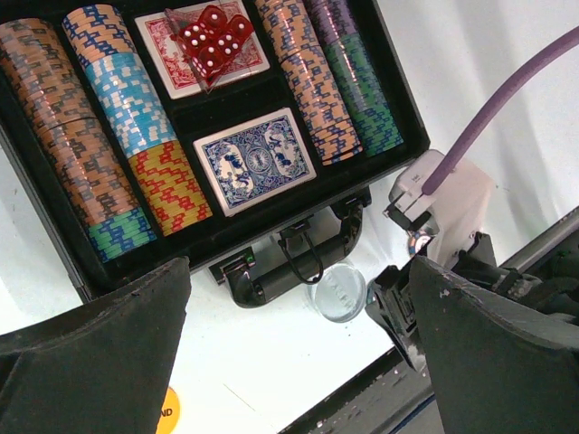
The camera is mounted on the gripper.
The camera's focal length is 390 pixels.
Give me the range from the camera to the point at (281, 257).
354 millimeters
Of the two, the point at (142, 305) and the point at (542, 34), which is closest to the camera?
The point at (142, 305)
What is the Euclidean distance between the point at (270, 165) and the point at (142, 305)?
235 millimeters
